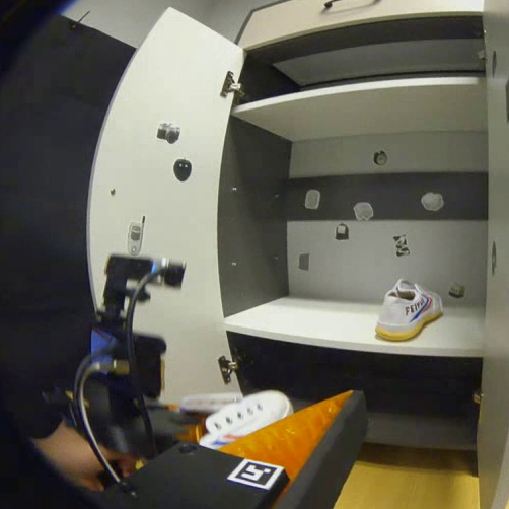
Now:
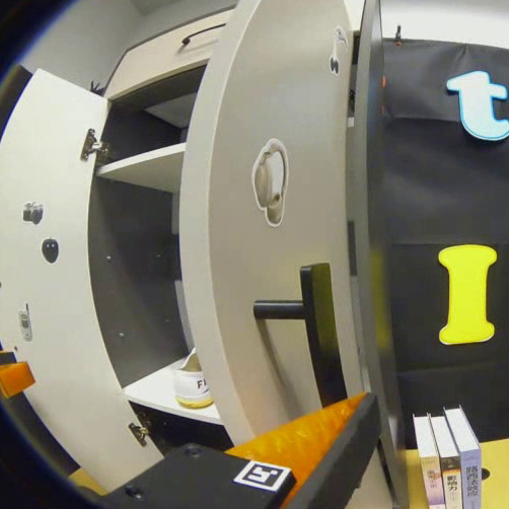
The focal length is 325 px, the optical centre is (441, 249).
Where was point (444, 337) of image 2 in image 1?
out of view
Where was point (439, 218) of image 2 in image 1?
out of view
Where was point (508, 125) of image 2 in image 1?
out of view
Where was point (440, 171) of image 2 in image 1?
out of view
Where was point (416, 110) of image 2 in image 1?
out of view
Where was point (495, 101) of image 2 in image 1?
out of view
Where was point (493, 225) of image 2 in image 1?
out of view
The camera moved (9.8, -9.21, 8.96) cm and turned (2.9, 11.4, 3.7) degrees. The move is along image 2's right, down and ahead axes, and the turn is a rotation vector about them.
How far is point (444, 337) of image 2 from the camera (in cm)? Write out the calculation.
Match in image 1: out of view, so can't triangulate
Depth ≈ 88.3 cm
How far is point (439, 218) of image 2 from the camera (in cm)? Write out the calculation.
Match in image 1: out of view, so can't triangulate
Depth ≈ 88.5 cm
